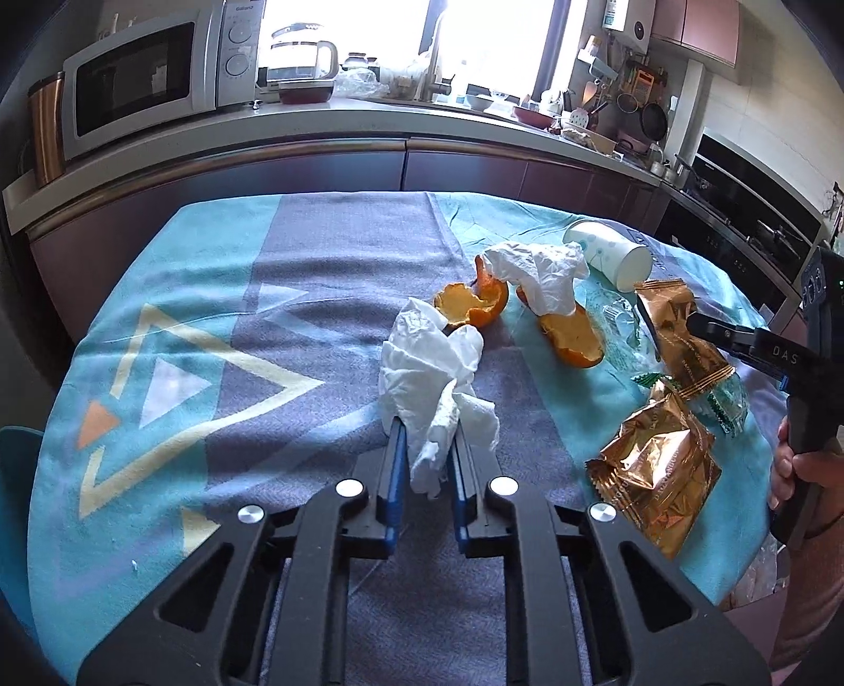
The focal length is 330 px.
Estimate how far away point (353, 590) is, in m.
0.090
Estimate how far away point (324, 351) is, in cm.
16.8
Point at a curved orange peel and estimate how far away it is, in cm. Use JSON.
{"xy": [455, 301], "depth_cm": 19.4}
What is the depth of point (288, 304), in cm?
18.5
